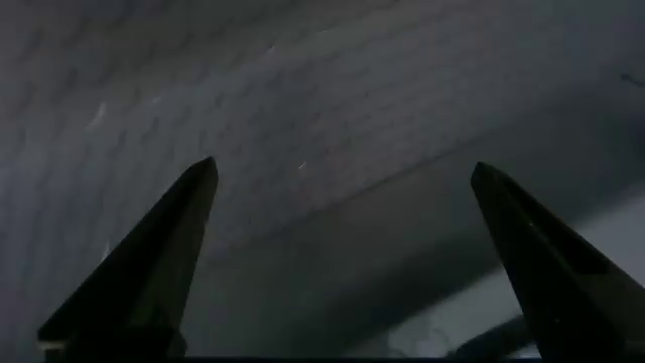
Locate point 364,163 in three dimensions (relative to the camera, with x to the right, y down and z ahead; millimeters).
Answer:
(49, -27, 386)

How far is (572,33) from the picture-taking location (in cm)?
38.0

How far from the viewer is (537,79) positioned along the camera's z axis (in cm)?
40.4

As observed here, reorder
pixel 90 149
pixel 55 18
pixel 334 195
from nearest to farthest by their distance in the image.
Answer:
pixel 55 18 → pixel 90 149 → pixel 334 195

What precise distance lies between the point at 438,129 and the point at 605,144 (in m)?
0.204

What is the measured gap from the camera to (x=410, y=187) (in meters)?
0.411

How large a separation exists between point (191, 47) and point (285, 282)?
0.240m

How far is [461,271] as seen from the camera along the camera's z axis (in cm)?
33.6

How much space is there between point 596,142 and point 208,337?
0.497 m

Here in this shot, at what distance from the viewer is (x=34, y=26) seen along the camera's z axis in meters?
0.204

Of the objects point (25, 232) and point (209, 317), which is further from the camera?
point (209, 317)

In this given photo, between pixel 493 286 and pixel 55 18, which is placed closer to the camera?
pixel 55 18

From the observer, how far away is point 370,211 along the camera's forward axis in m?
0.399

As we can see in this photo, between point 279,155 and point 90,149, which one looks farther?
point 279,155

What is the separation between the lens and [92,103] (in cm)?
24.0

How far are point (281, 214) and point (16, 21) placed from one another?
0.259m

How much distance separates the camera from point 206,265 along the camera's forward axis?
37.8 centimetres

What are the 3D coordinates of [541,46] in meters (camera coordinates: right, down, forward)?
(0.246, -0.158, 0.373)

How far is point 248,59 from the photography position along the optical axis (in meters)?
0.265

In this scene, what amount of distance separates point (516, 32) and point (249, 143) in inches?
11.75

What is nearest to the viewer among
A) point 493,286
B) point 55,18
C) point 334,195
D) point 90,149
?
point 55,18

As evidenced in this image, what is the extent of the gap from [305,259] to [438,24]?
27.0 centimetres

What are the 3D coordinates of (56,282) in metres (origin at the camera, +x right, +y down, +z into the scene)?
(-0.252, 0.091, 0.318)
